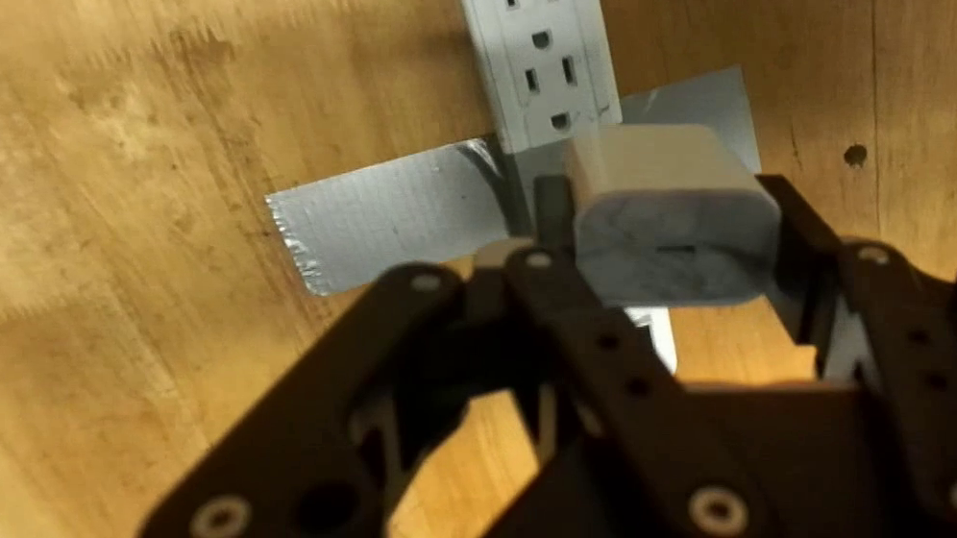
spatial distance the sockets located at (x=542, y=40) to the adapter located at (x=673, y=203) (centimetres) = 11.0
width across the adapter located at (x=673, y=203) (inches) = 1.7
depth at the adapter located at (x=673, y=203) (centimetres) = 14.6
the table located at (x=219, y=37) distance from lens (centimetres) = 24.6
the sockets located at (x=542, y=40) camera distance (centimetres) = 23.8
